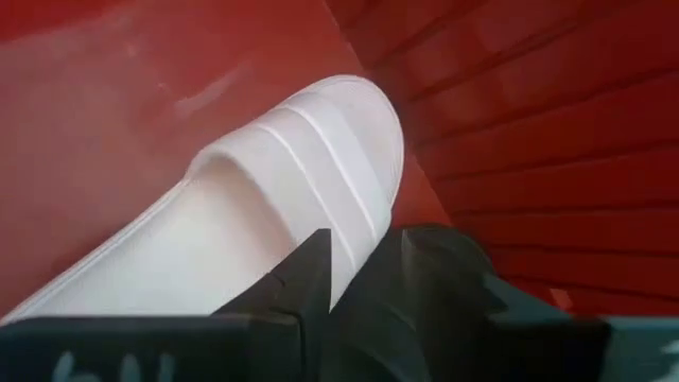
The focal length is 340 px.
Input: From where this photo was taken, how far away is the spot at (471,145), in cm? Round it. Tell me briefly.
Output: The spot at (471,145) appears at a camera distance of 23cm.
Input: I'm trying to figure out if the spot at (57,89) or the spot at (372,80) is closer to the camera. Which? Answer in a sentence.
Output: Between the spot at (57,89) and the spot at (372,80), the one more in the foreground is the spot at (57,89).
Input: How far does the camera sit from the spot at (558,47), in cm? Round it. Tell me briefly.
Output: The spot at (558,47) appears at a camera distance of 16cm.
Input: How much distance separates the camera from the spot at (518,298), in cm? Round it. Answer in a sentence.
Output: Relative to the camera, the spot at (518,298) sits at a depth of 6cm.
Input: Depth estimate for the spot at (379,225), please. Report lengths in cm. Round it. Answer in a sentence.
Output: The distance from the camera to the spot at (379,225) is 19cm.
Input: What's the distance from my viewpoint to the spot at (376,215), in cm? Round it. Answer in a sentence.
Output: The image puts the spot at (376,215) at a depth of 19cm.
